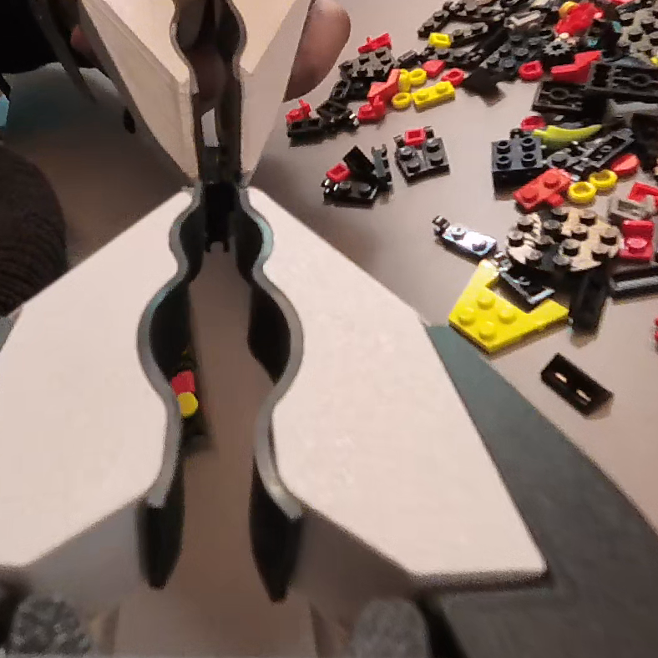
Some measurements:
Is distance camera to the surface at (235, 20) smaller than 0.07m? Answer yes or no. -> no
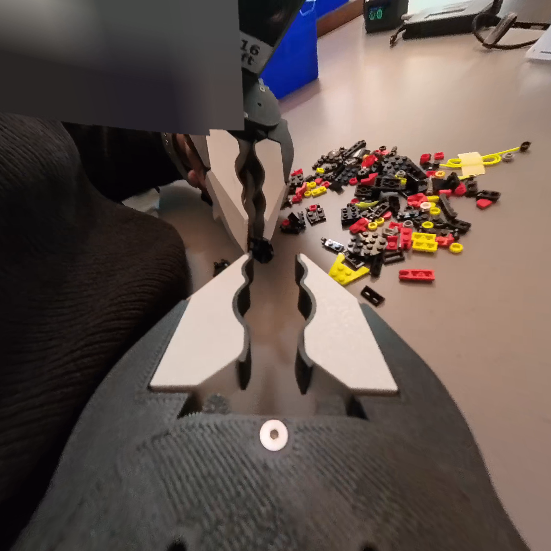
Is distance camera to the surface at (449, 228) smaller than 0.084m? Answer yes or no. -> no
